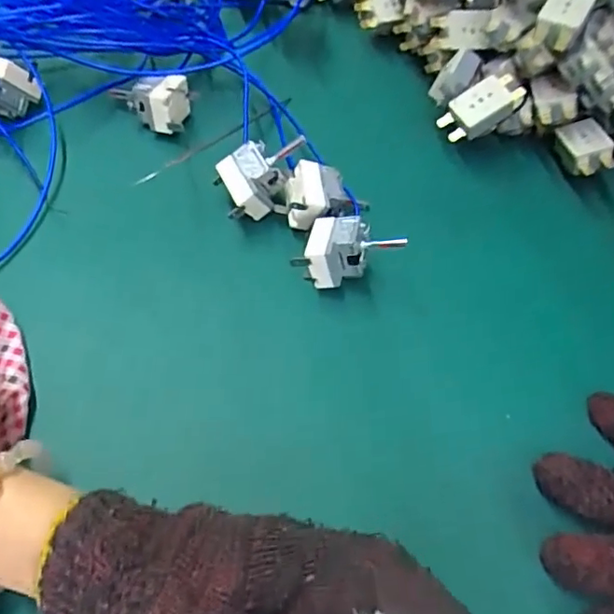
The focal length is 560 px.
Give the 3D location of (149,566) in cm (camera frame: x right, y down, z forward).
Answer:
(-5.6, 9.3, 20.2)

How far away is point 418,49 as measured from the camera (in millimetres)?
473

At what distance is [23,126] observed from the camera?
0.39 m

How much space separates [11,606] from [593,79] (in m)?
0.45

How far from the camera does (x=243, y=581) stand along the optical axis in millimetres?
195

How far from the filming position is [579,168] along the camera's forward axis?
15.66 inches

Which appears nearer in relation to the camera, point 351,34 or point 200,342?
point 200,342

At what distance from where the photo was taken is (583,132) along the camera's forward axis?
408 millimetres

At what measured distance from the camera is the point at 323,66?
49.6 centimetres

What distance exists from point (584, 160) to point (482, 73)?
0.10 m

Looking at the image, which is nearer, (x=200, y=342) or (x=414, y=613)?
(x=414, y=613)

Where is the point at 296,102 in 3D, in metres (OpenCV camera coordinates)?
(-0.009, -0.179, 0.493)

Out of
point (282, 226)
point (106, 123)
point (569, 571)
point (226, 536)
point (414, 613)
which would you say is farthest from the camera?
point (106, 123)

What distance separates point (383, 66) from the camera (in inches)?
19.07

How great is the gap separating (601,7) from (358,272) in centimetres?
26.1

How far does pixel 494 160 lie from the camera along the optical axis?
0.42m

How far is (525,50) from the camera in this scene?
1.323ft

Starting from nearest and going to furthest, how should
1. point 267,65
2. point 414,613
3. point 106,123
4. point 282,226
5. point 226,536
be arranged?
point 414,613 → point 226,536 → point 282,226 → point 106,123 → point 267,65

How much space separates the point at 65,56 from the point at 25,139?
0.248 ft

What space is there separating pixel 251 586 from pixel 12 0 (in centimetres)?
40.0

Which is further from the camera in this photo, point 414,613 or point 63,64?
point 63,64

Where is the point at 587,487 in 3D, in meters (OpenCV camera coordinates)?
(0.144, 0.093, 0.289)

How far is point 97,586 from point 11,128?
0.32 metres
